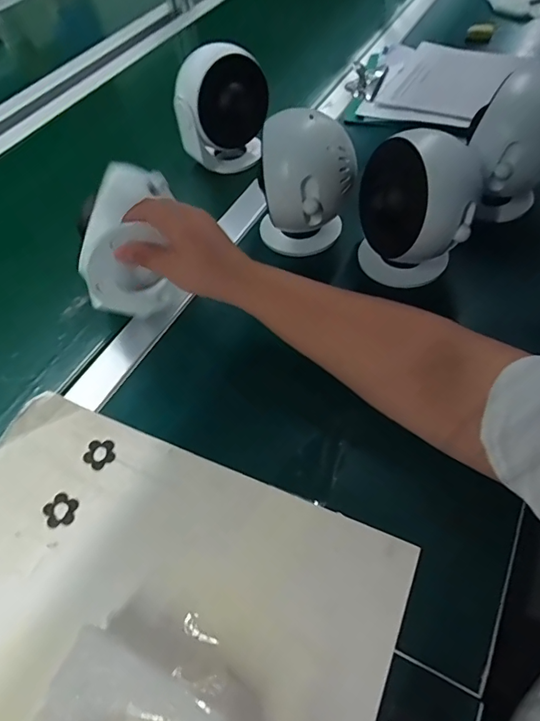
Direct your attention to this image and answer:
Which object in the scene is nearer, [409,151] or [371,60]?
[409,151]

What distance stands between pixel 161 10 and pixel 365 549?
115.9 cm

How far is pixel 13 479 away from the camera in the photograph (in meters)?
0.377

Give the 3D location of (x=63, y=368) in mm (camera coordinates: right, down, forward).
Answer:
(-201, 8, 454)

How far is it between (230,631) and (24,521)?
182 millimetres

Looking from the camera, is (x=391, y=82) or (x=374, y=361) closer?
(x=374, y=361)

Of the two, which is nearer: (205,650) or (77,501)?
(205,650)

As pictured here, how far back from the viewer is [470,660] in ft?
0.938

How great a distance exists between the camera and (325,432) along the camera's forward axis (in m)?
0.379

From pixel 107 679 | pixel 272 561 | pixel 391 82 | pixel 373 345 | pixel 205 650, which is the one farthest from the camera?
pixel 391 82

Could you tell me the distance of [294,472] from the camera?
0.369 metres

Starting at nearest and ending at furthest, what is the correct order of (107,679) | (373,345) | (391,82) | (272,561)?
(107,679) < (272,561) < (373,345) < (391,82)

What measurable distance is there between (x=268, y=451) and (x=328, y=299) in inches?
5.25

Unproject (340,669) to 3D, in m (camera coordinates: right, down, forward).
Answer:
(0.044, 0.193, 0.289)

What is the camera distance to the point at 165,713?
0.253 m

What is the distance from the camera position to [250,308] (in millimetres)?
401

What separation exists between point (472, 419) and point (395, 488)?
77 mm

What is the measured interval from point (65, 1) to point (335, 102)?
61.44 inches

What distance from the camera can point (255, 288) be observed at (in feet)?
1.281

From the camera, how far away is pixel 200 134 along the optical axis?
23.26 inches

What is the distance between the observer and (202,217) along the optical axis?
39.1 cm

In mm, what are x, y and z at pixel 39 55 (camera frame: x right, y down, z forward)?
(-816, -1080, 1675)

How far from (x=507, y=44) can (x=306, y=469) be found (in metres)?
0.959
